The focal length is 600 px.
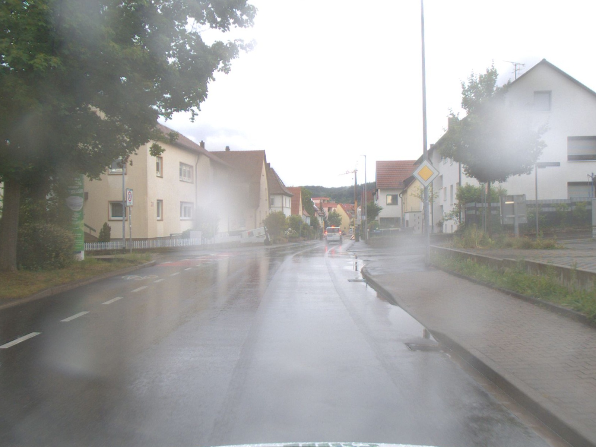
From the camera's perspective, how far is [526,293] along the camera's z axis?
10.5 m

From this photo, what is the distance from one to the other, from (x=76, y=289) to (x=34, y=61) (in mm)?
4991

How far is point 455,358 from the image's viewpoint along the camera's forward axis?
23.6 ft

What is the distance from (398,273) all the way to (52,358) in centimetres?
1034

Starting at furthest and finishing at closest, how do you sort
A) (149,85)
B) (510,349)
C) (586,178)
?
(586,178) > (149,85) > (510,349)

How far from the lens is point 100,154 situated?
14963 millimetres

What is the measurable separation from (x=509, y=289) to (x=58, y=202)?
48.5 feet

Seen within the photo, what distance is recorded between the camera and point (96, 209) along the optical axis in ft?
126

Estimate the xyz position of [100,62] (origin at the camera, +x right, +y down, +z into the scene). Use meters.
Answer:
(-3.92, -3.05, 11.91)

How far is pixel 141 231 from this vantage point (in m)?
38.3

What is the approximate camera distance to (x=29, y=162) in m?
14.2

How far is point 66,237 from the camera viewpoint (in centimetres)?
1678

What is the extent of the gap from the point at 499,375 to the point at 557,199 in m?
28.9

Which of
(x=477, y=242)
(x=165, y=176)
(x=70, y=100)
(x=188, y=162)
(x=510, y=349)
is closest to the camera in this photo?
(x=510, y=349)

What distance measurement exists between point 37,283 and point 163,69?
529 cm

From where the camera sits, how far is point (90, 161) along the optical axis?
49.2 feet

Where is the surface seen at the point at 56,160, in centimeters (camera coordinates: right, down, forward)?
(-551, -137, 1375)

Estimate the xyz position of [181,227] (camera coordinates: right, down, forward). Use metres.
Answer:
(-8.73, 0.28, 45.01)

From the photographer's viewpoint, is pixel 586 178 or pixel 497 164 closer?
pixel 497 164

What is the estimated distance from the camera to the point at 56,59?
12.1 meters

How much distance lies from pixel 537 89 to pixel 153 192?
2502 cm

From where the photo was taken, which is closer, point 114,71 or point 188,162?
point 114,71

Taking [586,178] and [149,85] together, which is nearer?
[149,85]
